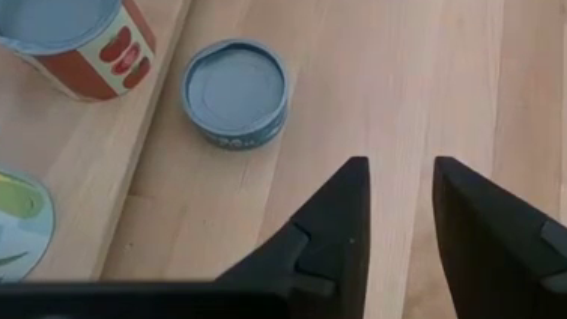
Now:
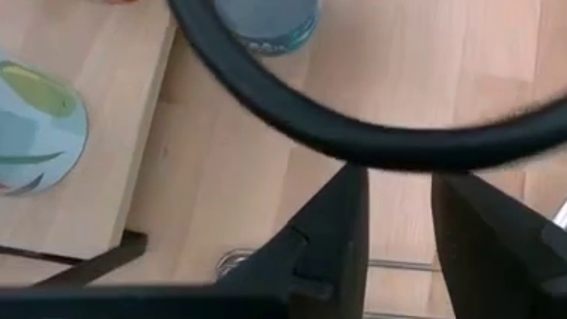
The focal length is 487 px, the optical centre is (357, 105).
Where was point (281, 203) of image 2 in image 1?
hidden
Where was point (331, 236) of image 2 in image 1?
on the gripper
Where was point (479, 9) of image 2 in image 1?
[439, 107]
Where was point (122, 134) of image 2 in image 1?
[88, 232]
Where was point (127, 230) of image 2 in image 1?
out of view
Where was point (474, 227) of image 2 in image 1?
on the gripper
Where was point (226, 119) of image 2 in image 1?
[194, 213]
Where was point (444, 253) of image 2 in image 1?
on the gripper
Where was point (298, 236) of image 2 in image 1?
on the gripper
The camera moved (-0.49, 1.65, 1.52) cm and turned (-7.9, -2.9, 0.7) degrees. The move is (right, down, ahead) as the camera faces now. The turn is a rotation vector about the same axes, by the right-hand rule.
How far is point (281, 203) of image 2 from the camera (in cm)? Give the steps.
Same point in image 1: hidden, so can't triangulate
Depth ≈ 27.9 cm
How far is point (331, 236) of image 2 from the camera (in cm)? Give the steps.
Same point in image 1: it moves with the camera, so can't triangulate
Depth ≈ 6.8 cm
